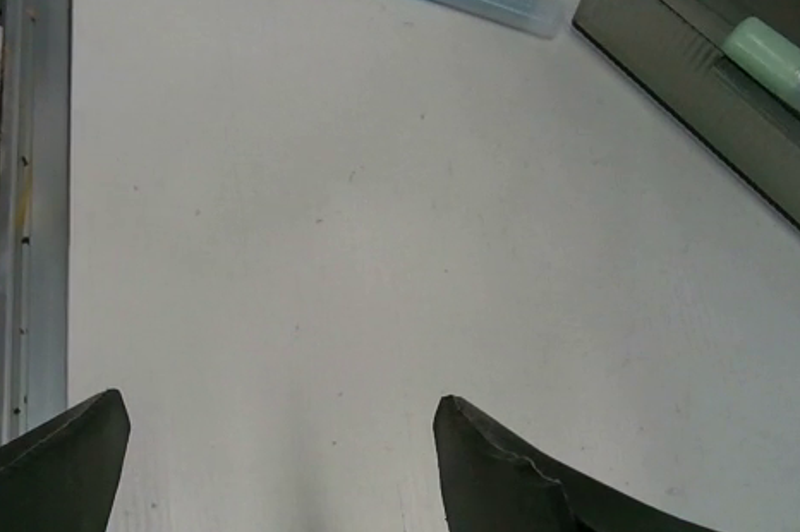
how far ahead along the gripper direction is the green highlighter 268 mm
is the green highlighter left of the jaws no
